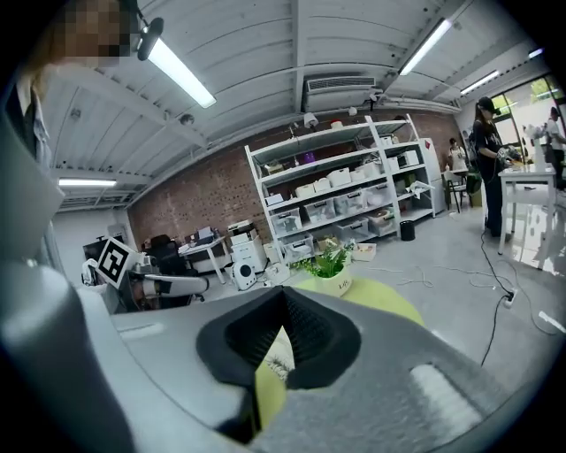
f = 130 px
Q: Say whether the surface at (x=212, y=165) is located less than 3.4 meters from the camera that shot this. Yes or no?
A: Yes.
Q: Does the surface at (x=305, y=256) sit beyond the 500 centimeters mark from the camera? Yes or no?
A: No.
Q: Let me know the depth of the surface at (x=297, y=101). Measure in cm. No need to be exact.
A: 190 centimeters.
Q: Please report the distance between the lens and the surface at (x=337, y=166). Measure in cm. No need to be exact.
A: 224 centimeters.
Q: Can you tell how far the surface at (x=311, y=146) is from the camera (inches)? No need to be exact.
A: 82 inches.
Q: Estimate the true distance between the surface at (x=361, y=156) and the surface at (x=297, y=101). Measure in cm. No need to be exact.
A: 147 centimeters.
